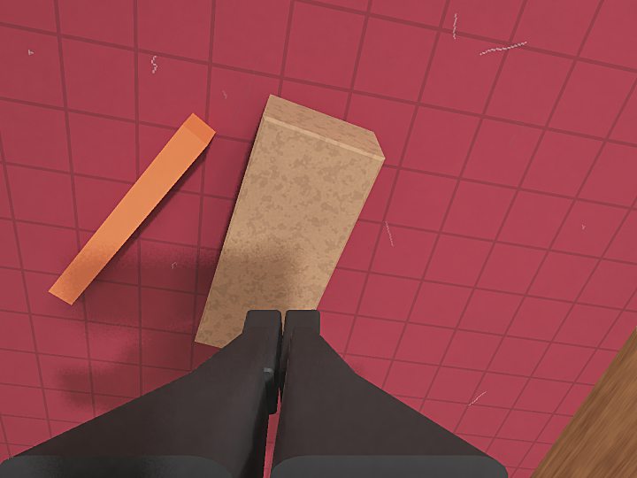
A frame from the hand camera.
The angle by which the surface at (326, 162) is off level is 0°.
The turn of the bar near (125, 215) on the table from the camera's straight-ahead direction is 45°.
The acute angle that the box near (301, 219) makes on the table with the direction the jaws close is 69°.
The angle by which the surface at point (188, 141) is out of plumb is 90°.
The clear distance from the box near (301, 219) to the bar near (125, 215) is 1.3 cm.
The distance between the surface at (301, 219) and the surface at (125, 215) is 5.7 cm.
